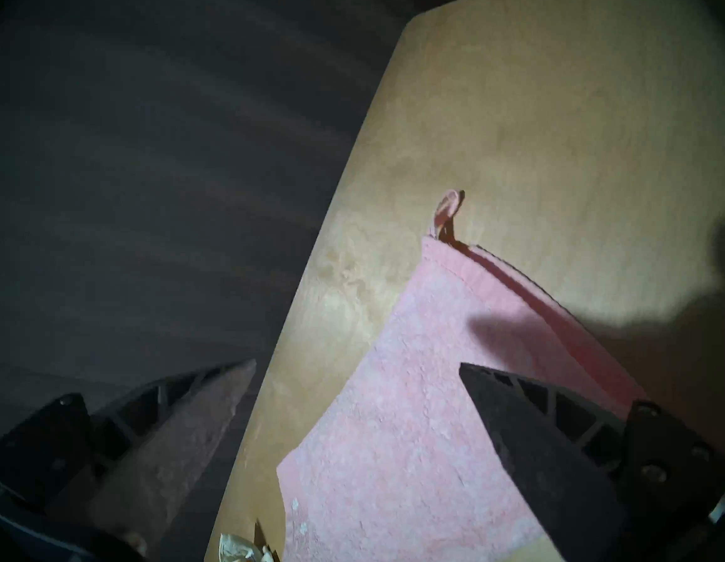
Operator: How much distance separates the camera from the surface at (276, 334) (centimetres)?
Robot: That's 109.1 cm.
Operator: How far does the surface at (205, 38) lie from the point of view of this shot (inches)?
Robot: 24.6 in or so.
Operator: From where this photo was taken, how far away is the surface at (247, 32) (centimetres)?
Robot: About 65.8 cm.
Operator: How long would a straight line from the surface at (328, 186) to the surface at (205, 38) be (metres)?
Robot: Straight line: 0.509 m.
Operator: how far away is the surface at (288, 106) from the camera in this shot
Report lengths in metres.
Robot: The depth is 0.787 m.
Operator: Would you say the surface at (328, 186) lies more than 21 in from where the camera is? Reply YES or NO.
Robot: YES
